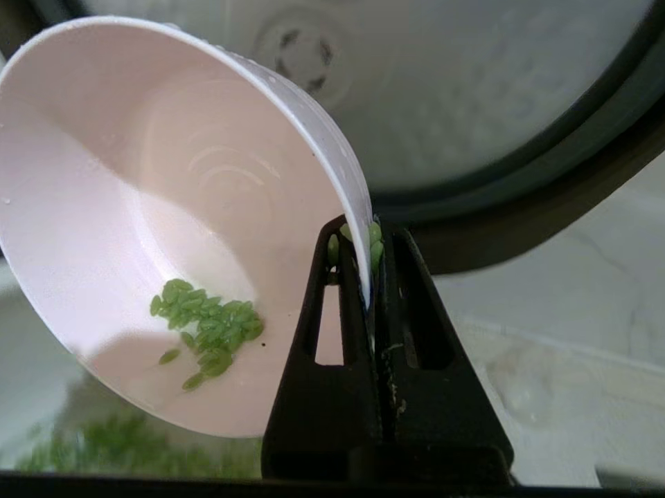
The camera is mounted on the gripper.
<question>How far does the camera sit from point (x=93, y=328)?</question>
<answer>17.7 centimeters</answer>
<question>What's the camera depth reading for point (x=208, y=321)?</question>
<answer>19.0 centimeters</answer>
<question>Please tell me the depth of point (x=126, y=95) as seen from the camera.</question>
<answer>15.9 centimeters</answer>
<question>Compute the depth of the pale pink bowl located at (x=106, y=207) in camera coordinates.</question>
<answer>18.7 centimeters</answer>
